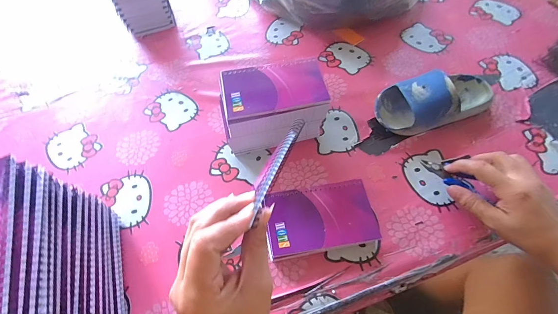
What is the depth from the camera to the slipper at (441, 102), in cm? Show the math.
Edges: (376, 119), (486, 81)
Actual span across the view ≈ 17.2 cm
Span in pixels = √((486 − 376)² + (119 − 81)²) = 116 px
Focal length ≈ 290 px
Depth = focal length × actual span / span in pixels = 290 × 17.2 / 116 = 43.0 cm
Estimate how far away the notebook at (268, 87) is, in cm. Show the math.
Edges: (221, 98), (322, 76)
Actual span across the view ≈ 13.5 cm
Span in pixels = √((322 − 221)² + (98 − 76)²) = 103 px
Depth = focal length × actual span / span in pixels = 290 × 13.5 / 103 = 38.0 cm
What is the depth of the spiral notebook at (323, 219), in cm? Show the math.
Edges: (267, 234), (375, 214)
Actual span across the view ≈ 14.0 cm
Span in pixels = √((375 − 267)² + (234 − 214)²) = 110 px
Depth = focal length × actual span / span in pixels = 290 × 14.0 / 110 = 36.9 cm
